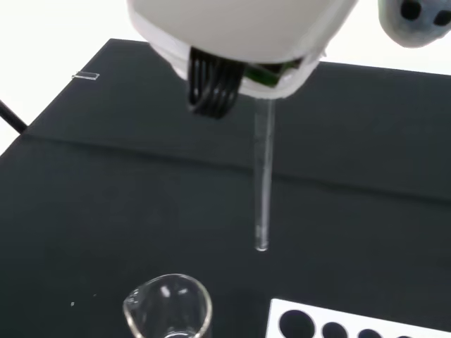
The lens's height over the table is 43.0 cm.
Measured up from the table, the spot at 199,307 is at 7.9 cm.
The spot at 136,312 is 8.9 cm above the table.
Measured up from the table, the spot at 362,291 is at 0.0 cm.
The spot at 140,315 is 8.1 cm above the table.
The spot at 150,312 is 6.9 cm above the table.
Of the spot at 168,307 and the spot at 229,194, the spot at 229,194 is lower.
